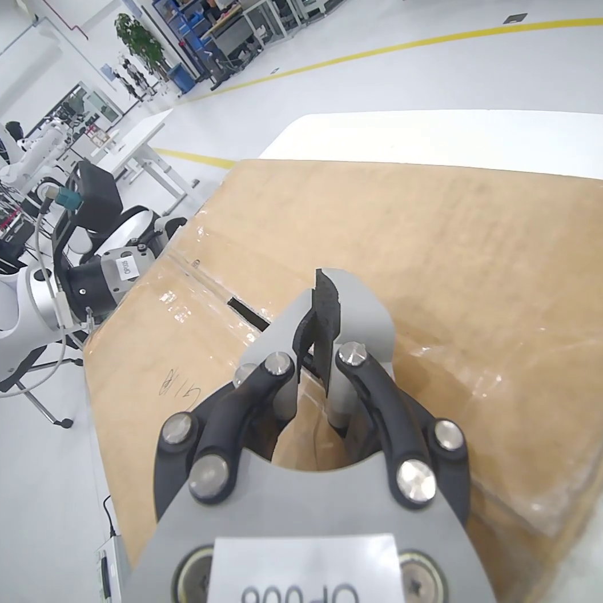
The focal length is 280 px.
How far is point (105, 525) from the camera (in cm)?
105.6
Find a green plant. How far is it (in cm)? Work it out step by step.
Pixel: (143, 44)
Edge pixels: (116, 18), (164, 66)
Apparent size = √((164 - 116)² + (66 - 18)²) = 68 px
Physical size ≈ 105.5 cm
Distance = focal length · physical size / apparent size = 280 · 105.5 / 68 = 434.4 cm
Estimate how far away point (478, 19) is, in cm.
164.0
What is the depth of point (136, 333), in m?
0.208
